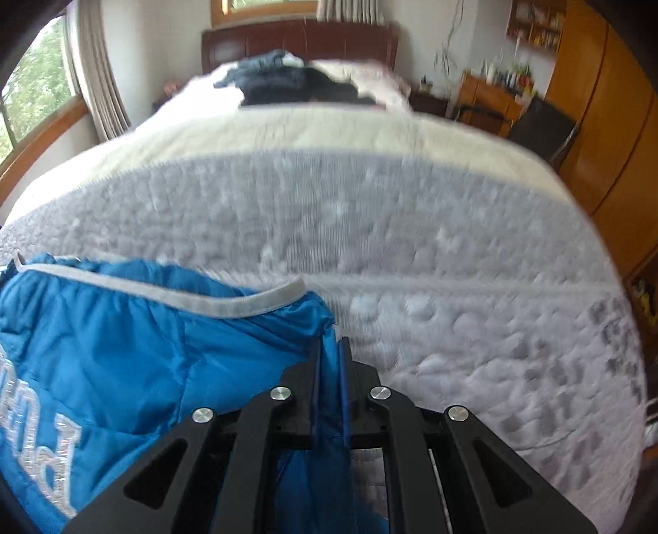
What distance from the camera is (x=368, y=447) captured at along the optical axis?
64 millimetres

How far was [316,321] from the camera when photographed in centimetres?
12.0

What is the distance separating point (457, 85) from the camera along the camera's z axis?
1713 mm

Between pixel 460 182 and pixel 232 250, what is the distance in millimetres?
208

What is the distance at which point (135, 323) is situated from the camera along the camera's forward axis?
0.115 m

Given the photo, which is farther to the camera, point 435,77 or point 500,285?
point 435,77

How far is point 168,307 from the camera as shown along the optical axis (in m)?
0.122

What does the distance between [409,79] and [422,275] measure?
2.611 m

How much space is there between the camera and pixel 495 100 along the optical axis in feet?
4.325

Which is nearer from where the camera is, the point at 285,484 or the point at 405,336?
the point at 285,484

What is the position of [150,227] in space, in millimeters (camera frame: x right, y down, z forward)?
(-141, -42, 161)

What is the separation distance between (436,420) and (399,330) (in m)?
0.064

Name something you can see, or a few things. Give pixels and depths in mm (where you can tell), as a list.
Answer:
- tall wooden wardrobe (605,98)
- grey band (230,306)
- wooden desk (489,96): 1375 mm

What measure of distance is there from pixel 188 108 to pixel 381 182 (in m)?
1.600

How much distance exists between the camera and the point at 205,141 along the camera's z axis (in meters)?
0.236

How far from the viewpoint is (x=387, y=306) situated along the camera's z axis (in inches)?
5.31

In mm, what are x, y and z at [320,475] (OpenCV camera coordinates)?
(-3, 82, 83)

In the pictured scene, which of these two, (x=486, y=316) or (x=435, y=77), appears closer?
(x=486, y=316)
